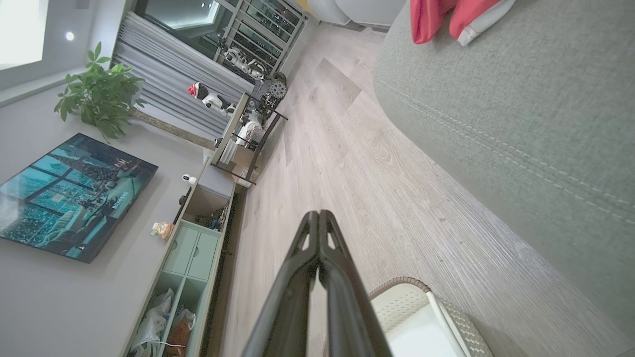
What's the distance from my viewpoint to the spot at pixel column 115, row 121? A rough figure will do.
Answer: 2.6 m
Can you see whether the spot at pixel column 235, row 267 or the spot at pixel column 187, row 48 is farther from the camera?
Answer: the spot at pixel column 187, row 48
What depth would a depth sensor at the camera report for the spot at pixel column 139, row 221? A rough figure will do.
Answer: 2.0 m
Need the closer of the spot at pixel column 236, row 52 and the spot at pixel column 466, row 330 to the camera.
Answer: the spot at pixel column 466, row 330
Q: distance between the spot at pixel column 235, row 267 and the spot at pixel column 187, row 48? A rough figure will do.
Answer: 3.0 m
